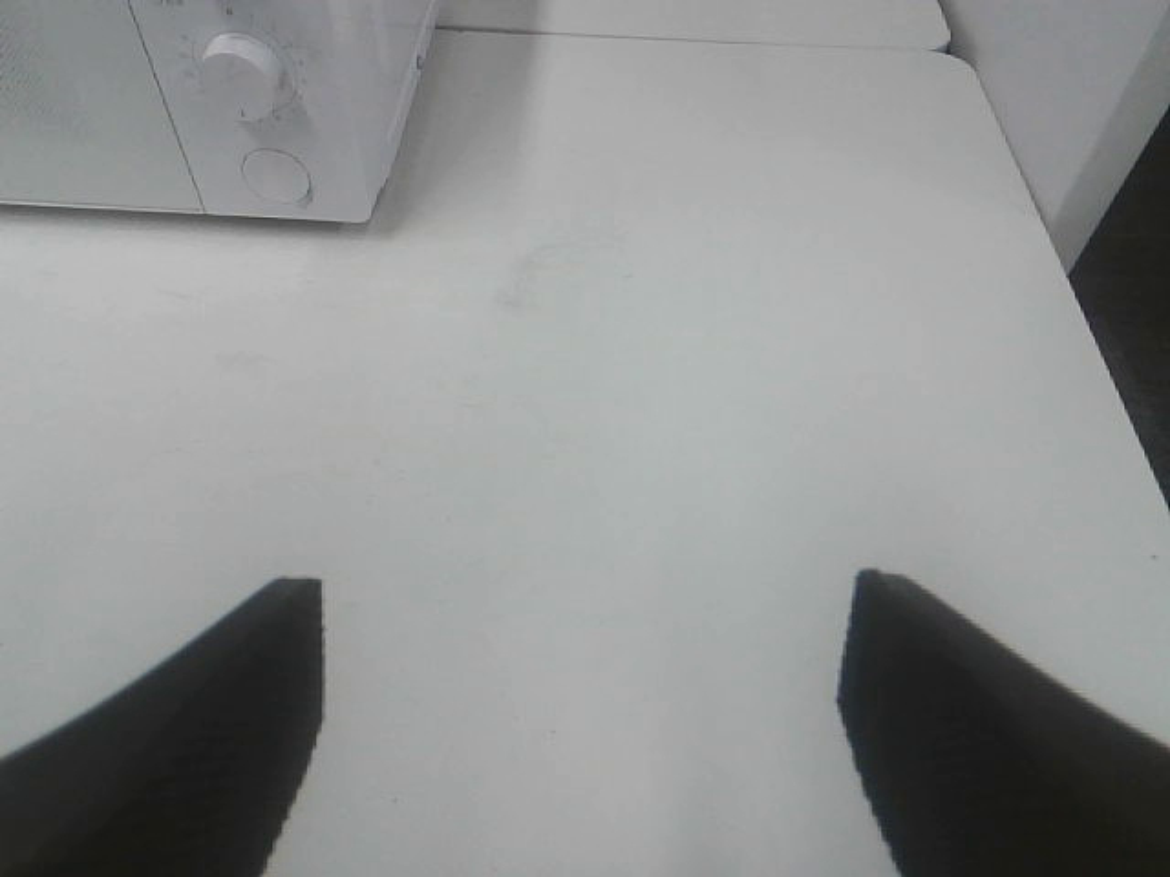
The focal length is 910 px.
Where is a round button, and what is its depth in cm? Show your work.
Location: (275, 174)
Edge pixels: (241, 170), (309, 181)
Size in the image = √((309 − 241)² + (181 − 170)²) = 69 px
Physical size ≈ 3.6 cm
Distance = focal length × physical size ÷ size in the image = 910 × 3.6 ÷ 69 = 47.5 cm
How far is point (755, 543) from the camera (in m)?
0.404
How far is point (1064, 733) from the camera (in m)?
0.080
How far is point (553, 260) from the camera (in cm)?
52.3
